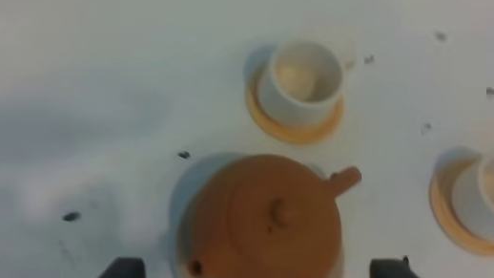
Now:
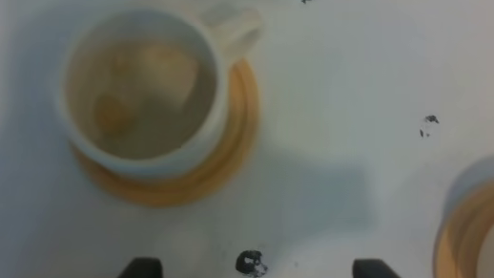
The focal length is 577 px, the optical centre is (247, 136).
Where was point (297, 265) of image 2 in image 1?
[360, 186]
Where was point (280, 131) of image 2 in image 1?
[353, 122]
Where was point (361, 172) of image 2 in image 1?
[393, 148]
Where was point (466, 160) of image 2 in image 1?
[445, 150]
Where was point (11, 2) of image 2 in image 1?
[219, 42]
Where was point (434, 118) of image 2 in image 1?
[429, 129]
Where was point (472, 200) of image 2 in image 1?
[448, 168]
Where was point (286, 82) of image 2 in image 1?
[356, 101]
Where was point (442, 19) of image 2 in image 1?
[432, 85]
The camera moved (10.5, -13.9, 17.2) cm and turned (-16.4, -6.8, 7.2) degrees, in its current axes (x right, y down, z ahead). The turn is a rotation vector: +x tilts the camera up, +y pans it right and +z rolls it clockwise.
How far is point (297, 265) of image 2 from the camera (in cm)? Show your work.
Same point in image 1: (360, 186)
Lens distortion: small
With the camera's turn undone = (360, 186) rotated by (16.4, 6.8, -7.2) degrees = (432, -2)
Shift in y = -2 - 265 = -267 px
Pixels from centre = -2 - 136 = -138 px
Depth = (focal length · move down - pixels from centre · move ahead) / shift = (577 · (-13.9) - (-138) · 17.2) / (-267) = (-8020.3 - (-2373.6)) / (-267) = -5646.7 / (-267) = 21.1 cm
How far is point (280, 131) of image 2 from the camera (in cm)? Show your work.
Same point in image 1: (353, 122)
Lens distortion: small
With the camera's turn undone = (353, 122) rotated by (16.4, 6.8, -7.2) degrees = (420, -71)
Shift in y = -71 - 131 = -202 px
Pixels from centre = -71 - 136 = -207 px
Depth = (focal length · move down - pixels from centre · move ahead) / shift = (577 · (-13.9) - (-207) · 17.2) / (-202) = (-8020.3 - (-3560.4)) / (-202) = -4459.9 / (-202) = 22.1 cm
